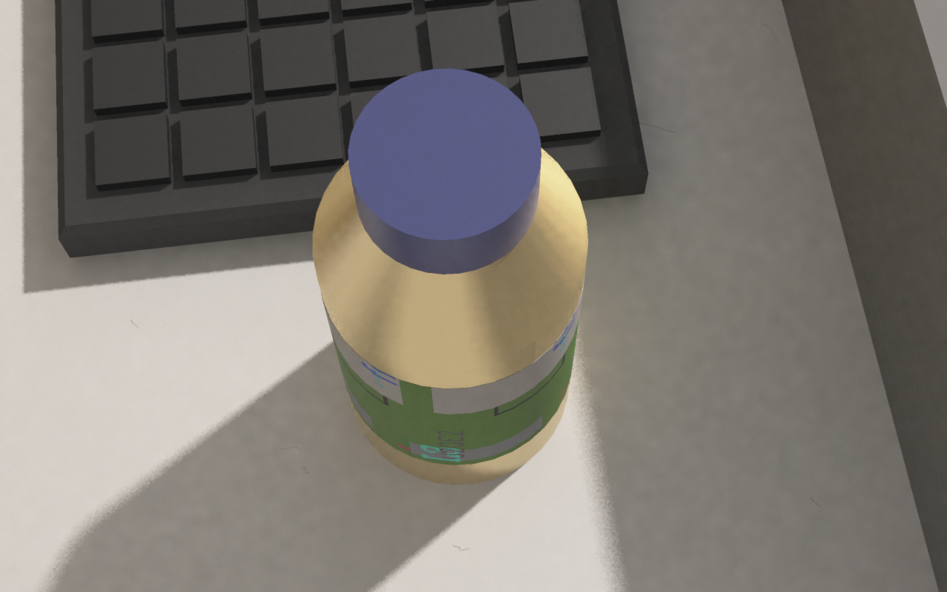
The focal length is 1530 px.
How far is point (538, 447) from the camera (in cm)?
32.3
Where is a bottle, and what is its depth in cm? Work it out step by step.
Pixel: (452, 277)
Edge pixels: (325, 308), (588, 242)
Apparent span = sqrt((588 - 325)**2 + (308 - 242)**2) = 271 px
Real span ~ 4.7 cm
Distance = focal length * real span / apparent span = 1530 * 4.7 / 271 = 26.5 cm
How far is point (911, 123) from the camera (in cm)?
29.1
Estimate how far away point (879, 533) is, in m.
0.32
